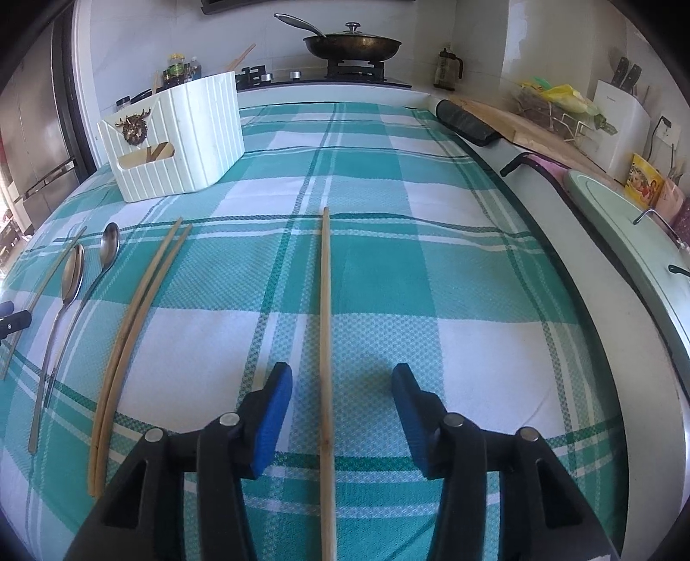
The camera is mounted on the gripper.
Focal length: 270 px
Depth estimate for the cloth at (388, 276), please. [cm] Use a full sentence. The estimated depth of the cloth at (388, 276) from the camera is 16.6 cm.
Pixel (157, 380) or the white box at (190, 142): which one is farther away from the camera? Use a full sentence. Checking pixel (157, 380) against the white box at (190, 142), the farther from the camera turns out to be the white box at (190, 142).
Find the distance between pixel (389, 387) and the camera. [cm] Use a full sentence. From where the picture was taken, pixel (389, 387) is about 12.2 cm away.
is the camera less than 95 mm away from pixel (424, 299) No
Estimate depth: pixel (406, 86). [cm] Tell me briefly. The range from the camera to pixel (406, 86) is 53.8 cm.
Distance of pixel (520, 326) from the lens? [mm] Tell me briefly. The camera is separated from pixel (520, 326) by 140 mm.
